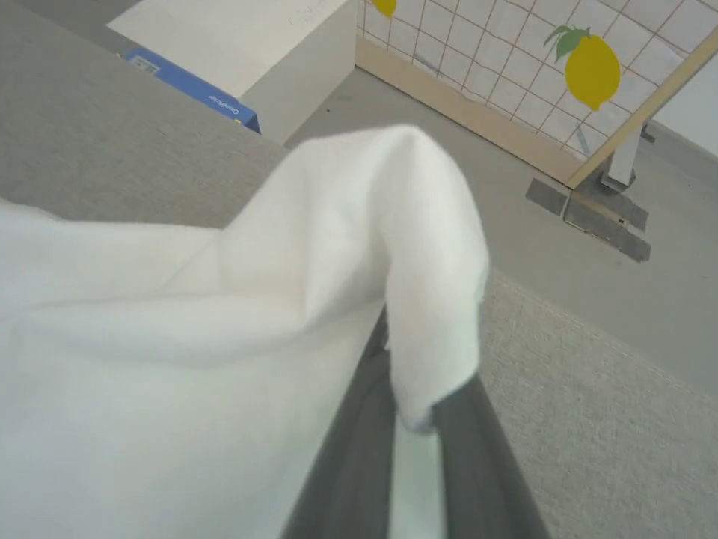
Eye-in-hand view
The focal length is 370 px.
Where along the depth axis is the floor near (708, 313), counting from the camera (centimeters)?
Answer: 58.8
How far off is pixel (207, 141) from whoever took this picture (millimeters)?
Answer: 206
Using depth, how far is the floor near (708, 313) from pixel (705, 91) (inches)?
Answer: 15.3
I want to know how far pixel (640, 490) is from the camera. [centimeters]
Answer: 14.8
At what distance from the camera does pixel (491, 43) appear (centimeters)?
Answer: 52.2
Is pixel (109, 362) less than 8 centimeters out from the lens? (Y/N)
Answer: N.
